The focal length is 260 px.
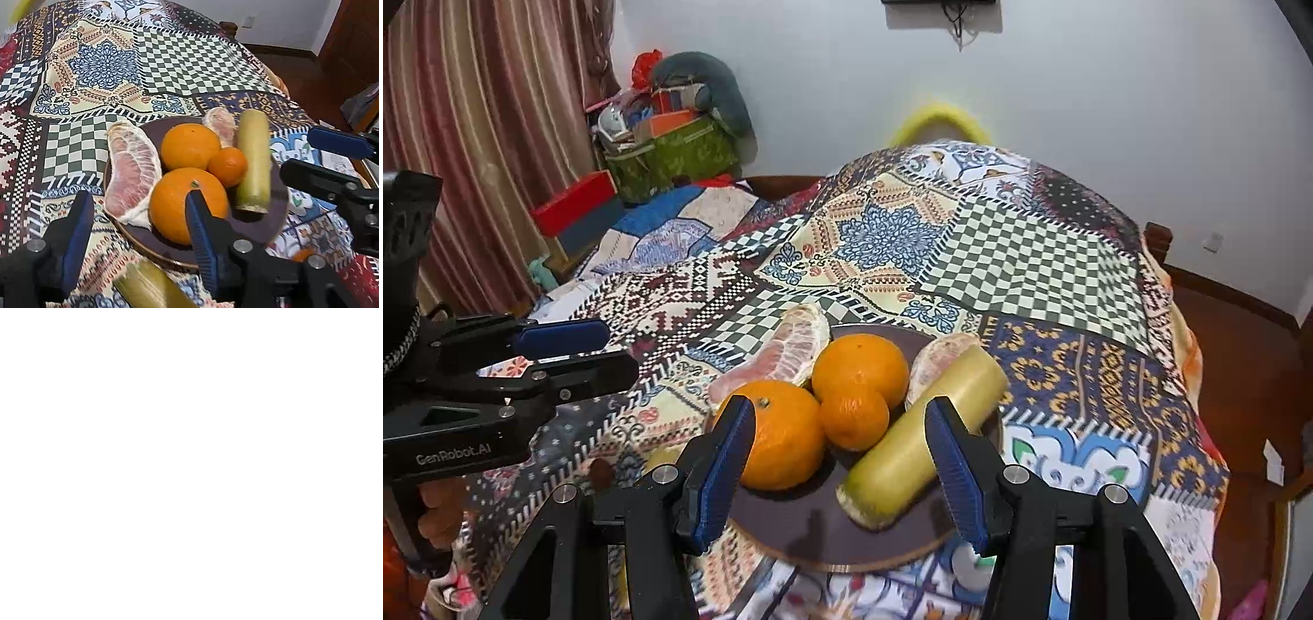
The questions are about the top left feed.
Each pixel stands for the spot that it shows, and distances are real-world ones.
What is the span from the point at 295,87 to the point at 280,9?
1.947ft

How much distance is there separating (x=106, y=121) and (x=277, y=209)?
0.716 feet

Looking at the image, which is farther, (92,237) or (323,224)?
(323,224)

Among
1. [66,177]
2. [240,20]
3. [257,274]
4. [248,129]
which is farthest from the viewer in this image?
[240,20]

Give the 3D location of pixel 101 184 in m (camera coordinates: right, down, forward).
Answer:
(-0.083, 0.030, 0.234)

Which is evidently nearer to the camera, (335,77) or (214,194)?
(214,194)

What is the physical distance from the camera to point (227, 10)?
148.9cm

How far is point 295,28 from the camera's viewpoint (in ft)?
5.96

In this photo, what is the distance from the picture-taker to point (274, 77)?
0.62m

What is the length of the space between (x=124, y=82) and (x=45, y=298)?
340mm

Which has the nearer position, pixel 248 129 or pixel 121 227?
pixel 121 227

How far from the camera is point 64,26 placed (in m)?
0.42

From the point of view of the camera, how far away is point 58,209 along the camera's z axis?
0.673 ft

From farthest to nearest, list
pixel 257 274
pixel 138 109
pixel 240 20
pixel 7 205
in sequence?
pixel 240 20 > pixel 138 109 > pixel 7 205 > pixel 257 274

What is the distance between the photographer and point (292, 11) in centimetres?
165.7

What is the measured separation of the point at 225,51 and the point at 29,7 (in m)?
1.14

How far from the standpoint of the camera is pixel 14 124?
0.25 metres

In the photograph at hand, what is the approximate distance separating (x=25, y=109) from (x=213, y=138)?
0.24 metres

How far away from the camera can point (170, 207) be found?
0.19 meters

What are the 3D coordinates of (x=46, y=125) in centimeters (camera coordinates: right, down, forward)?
(-17.6, -3.4, 28.0)

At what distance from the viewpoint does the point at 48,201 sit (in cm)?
20.8

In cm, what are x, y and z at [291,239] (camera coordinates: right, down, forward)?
(11.0, 9.1, 24.7)

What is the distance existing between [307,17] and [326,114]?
0.85 meters
